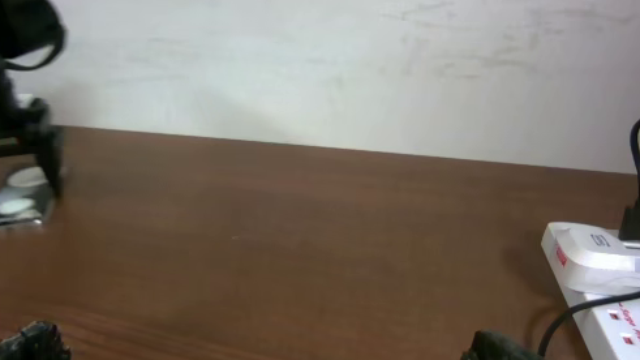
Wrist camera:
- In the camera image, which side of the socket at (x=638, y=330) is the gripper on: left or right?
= left
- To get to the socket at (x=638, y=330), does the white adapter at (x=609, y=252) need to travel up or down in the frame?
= down
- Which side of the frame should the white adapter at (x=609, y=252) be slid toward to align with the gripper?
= left
